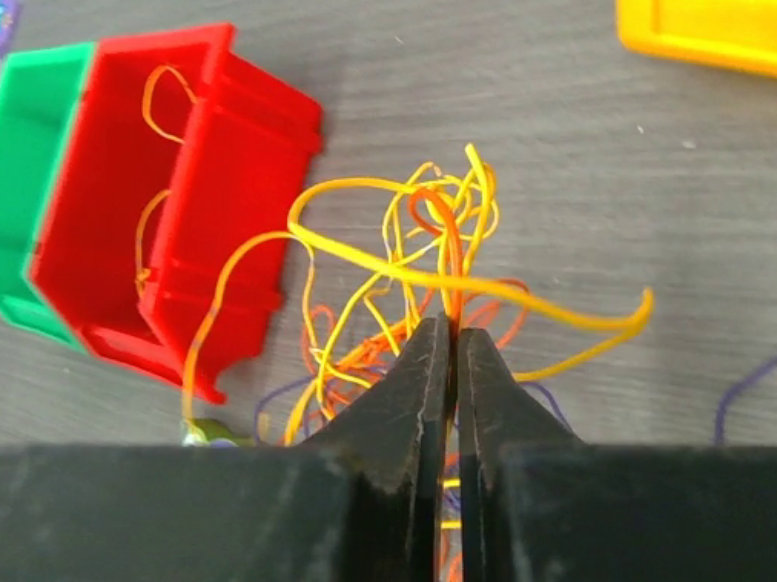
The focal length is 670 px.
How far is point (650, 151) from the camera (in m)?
0.266
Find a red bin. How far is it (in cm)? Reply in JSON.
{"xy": [229, 174], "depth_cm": 32.4}
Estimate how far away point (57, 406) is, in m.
0.462
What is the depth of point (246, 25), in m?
0.439
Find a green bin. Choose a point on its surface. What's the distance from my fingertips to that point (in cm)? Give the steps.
Where the fingertips would meet: at (452, 340), depth ≈ 14.9 cm
Green bin: at (43, 74), depth ≈ 43.1 cm
Forward = object depth - fingertip depth = 43.1 - 14.9 = 28.2 cm
Right of the fingertips ≈ -27.4 cm
Down from the fingertips ≈ -14.2 cm
Total distance = √(forward² + right² + down²) = √(28.2² + (-27.4)² + (-14.2)²) = 41.8 cm
